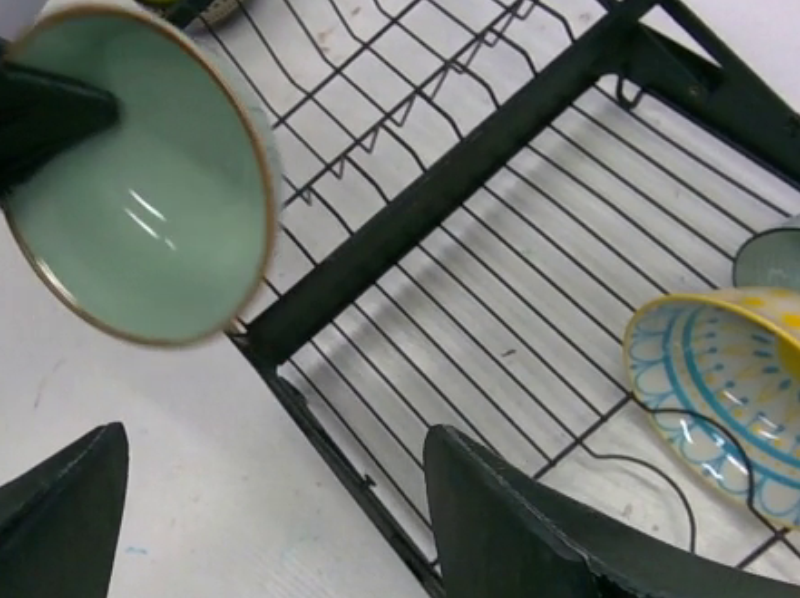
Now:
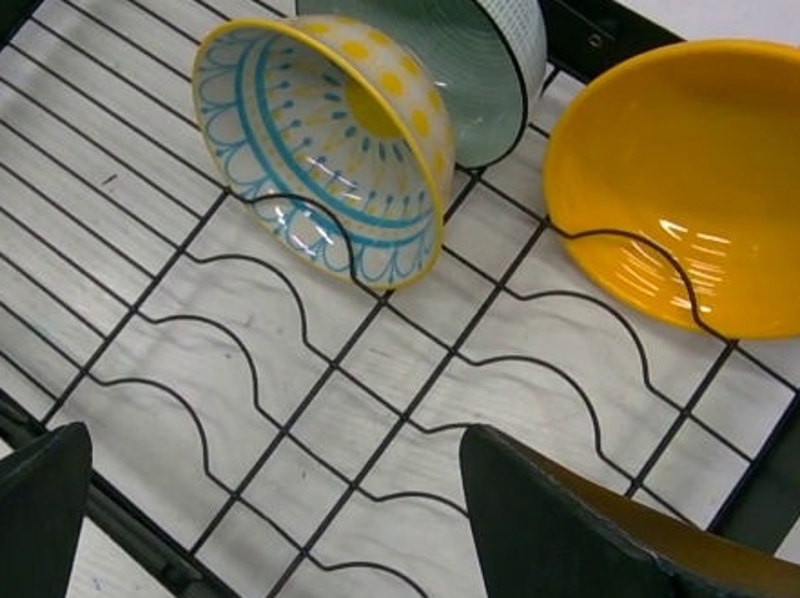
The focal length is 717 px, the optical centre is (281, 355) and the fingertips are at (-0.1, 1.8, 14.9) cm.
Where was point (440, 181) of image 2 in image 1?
out of view
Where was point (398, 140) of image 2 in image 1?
out of view
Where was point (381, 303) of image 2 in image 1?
[778, 537]
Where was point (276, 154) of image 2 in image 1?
[686, 374]
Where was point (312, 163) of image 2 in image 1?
[719, 387]
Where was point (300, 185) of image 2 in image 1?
[703, 404]
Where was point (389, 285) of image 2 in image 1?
[792, 525]
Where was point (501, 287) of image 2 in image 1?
out of view
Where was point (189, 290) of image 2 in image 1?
[570, 470]
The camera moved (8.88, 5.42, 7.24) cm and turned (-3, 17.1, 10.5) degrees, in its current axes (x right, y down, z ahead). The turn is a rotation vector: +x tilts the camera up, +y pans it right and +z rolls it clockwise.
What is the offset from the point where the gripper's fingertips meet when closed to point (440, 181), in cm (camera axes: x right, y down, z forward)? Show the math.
Same point in image 1: out of view, so can't triangulate
Depth by eye ≈ 24.8 cm
Right of the camera = (x - centre x) · depth / focal length = (440 - 281) · 24.8 / 717 = 5.5 cm
Down from the camera = (y - centre y) · depth / focal length = (181 - 355) · 24.8 / 717 = -6.0 cm
From the fingertips = (right, down, depth) - fingertips = (5.5, -6.0, 24.8) - (-0.1, 1.8, 14.9) = (5.6, -7.8, 9.9) cm
Would the fingertips close on that exact spot? no
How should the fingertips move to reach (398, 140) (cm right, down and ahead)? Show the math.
Same point in image 1: out of view, so can't triangulate
Depth by eye ≈ 30.1 cm
Right of the camera = (x - centre x) · depth / focal length = (398 - 281) · 30.1 / 717 = 4.9 cm
Down from the camera = (y - centre y) · depth / focal length = (140 - 355) · 30.1 / 717 = -9.0 cm
From the fingertips = (right, down, depth) - fingertips = (4.9, -9.0, 30.1) - (-0.1, 1.8, 14.9) = (5.0, -10.8, 15.2) cm
Would the fingertips close on that exact spot? no
